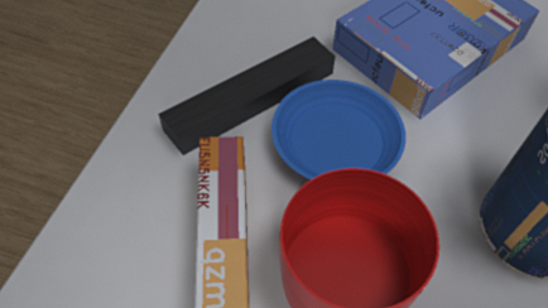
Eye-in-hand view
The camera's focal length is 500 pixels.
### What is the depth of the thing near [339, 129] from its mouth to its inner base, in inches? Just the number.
0.4

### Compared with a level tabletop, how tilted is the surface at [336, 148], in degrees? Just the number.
0

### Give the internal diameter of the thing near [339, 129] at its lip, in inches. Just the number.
3.1

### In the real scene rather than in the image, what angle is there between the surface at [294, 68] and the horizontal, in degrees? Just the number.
1

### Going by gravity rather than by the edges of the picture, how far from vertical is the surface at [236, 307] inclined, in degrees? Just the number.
90

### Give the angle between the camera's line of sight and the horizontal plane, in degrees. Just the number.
54

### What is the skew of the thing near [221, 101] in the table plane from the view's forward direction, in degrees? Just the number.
53

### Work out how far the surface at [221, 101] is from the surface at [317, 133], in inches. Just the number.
2.5

